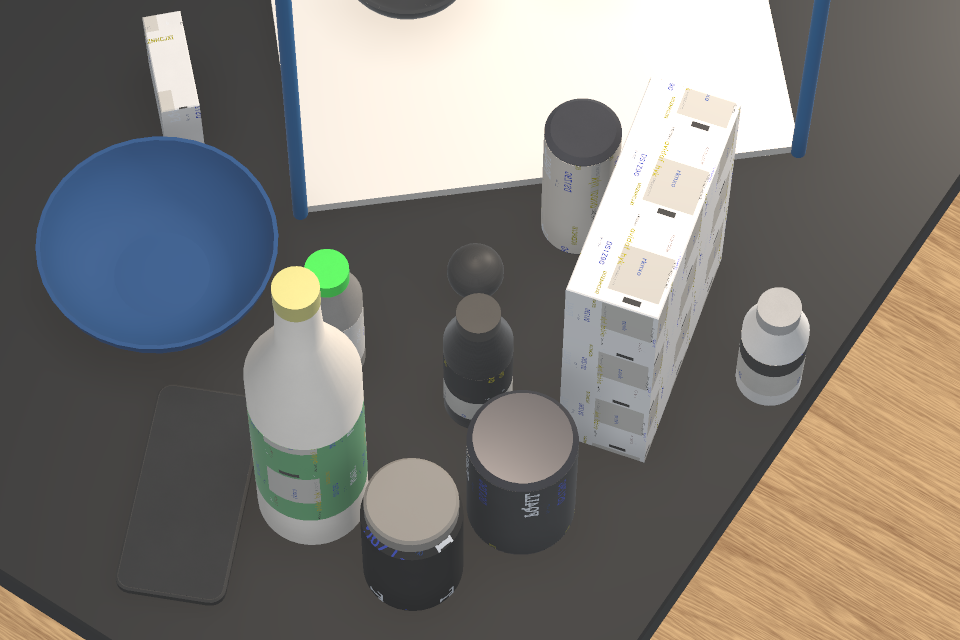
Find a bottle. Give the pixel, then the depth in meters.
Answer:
[773, 348], 2.494 meters

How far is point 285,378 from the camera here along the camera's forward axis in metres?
2.325

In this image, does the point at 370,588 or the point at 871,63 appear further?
the point at 871,63

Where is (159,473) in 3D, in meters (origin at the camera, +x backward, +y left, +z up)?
(-2.528, 0.219, -0.105)

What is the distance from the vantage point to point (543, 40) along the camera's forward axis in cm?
268.9

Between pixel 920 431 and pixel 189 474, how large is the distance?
1165 millimetres

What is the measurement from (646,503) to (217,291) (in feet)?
1.110

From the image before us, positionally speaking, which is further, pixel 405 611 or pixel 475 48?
pixel 475 48

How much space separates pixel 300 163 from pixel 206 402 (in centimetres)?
17.7

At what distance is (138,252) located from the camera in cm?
261.2

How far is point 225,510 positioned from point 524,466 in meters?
0.226

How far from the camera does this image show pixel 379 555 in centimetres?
242.0

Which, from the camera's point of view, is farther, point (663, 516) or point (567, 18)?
point (567, 18)

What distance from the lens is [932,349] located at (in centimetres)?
355.6

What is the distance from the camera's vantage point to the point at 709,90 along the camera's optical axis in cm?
267.0

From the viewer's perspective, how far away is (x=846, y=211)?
263.4cm

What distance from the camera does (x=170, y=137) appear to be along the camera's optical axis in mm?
2599

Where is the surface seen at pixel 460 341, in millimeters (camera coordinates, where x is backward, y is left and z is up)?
(-2464, 13, -14)

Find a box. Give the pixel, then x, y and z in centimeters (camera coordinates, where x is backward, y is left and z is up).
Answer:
(173, 76), at (-260.6, 21.6, 17.1)
